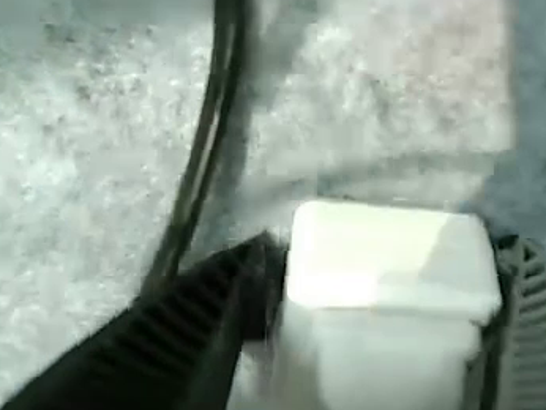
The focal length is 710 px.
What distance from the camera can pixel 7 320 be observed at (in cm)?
12.0

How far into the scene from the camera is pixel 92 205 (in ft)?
0.339

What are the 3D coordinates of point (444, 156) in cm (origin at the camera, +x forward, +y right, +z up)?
(9.5, 2.3, 0.6)

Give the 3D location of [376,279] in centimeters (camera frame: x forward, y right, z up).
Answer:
(10.0, 1.4, -1.0)

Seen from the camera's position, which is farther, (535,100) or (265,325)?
(265,325)

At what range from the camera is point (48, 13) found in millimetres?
85

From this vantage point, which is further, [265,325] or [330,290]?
[265,325]

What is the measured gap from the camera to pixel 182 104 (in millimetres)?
92

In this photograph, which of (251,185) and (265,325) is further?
(265,325)

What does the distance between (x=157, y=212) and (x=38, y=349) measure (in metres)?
0.038

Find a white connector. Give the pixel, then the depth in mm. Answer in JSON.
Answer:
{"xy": [388, 324], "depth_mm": 102}

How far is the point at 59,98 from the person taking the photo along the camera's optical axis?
0.092 m

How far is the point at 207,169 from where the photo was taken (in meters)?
0.097

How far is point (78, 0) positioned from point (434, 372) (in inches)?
2.58

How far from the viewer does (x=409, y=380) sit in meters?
0.096

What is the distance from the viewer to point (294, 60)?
87 millimetres
